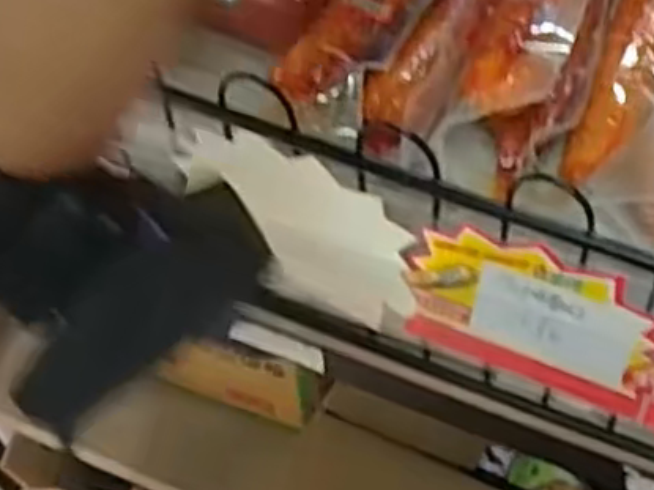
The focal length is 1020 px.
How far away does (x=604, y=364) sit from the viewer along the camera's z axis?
382 mm

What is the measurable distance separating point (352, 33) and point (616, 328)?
0.520 ft

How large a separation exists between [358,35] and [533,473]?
1.362 feet

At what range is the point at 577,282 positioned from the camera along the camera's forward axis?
0.370 m

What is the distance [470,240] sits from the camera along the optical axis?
0.384 m

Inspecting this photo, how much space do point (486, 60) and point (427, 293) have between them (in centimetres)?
9.3

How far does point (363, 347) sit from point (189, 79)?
0.149 m

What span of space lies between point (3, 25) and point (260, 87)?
7.16 inches

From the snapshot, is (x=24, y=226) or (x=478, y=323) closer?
(x=24, y=226)

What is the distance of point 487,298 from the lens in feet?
1.291

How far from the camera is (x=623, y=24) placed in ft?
1.393

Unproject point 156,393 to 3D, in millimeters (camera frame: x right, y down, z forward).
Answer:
(-129, 113, 790)

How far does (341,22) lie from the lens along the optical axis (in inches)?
16.64

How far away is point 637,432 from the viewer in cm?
44.6

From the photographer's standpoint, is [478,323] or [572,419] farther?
[572,419]

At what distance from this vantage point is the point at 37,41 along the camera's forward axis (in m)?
0.218

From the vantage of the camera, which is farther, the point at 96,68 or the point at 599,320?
the point at 599,320

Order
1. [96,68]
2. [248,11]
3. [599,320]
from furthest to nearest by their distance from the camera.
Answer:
[248,11] → [599,320] → [96,68]

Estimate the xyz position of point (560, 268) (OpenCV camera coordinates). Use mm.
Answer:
(85, 9, 369)

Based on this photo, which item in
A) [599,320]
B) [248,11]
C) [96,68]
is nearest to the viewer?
[96,68]

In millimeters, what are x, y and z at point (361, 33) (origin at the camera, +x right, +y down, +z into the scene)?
(14, -84, 419)

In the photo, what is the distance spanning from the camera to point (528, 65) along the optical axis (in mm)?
373

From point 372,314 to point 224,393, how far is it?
401mm
